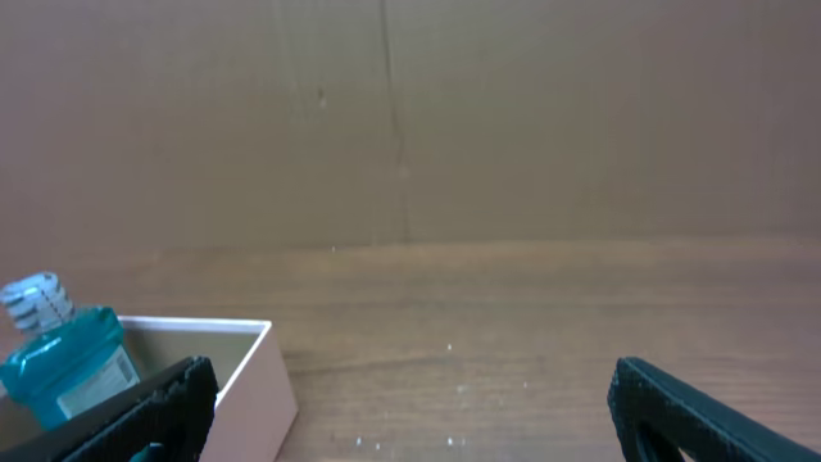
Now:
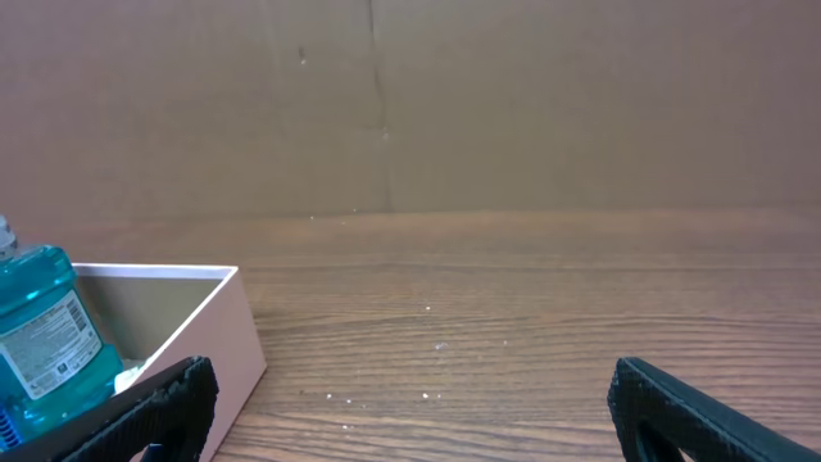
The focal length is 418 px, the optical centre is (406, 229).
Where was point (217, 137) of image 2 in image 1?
[241, 175]
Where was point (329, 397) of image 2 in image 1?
[358, 442]
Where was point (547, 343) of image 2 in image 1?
[565, 386]
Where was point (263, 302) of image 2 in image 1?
[291, 342]
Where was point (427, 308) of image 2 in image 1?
[449, 348]
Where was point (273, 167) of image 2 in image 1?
[295, 201]
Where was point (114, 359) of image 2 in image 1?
hidden
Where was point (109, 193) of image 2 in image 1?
[139, 227]
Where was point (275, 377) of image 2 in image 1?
[306, 422]
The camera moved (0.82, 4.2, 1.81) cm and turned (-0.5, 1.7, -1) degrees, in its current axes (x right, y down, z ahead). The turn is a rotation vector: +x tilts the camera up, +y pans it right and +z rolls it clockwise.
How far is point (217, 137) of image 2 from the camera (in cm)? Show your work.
Same point in image 1: (241, 175)
Lens distortion: small
Without the rotation = (241, 175) rotated by (0.5, -1.7, 1) degrees = (227, 168)
Disparity in y = 168 - 137 = 31 px
Pixels from centre = 168 - 229 = -61 px
Depth = (focal length × move down - pixels from centre × move ahead) / disparity = (418 × 4.2 - (-61) × 1.81) / 31 = (1755.6 - (-110.41)) / 31 = 1866.01 / 31 = 60.2 cm
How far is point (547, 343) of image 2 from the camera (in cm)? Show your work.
Same point in image 1: (565, 386)
Lens distortion: small
Without the rotation = (565, 386) rotated by (0.5, -1.7, 1) degrees = (548, 383)
Disparity in y = 383 - 343 = 40 px
Pixels from centre = 383 - 229 = 154 px
Depth = (focal length × move down - pixels from centre × move ahead) / disparity = (418 × 4.2 - 154 × 1.81) / 40 = (1755.6 - 278.74) / 40 = 1476.86 / 40 = 36.9 cm
